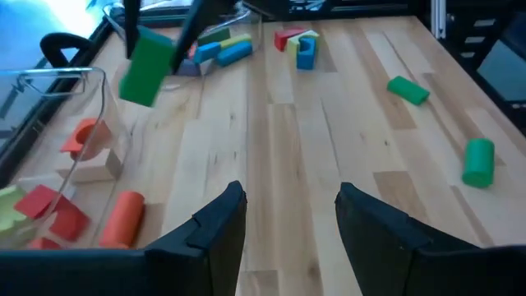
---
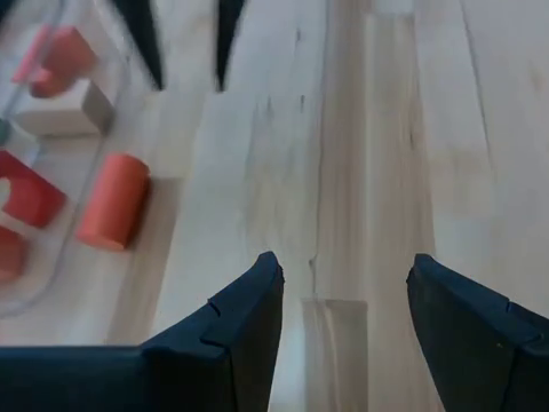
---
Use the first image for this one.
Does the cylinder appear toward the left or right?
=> left
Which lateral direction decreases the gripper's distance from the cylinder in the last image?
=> left
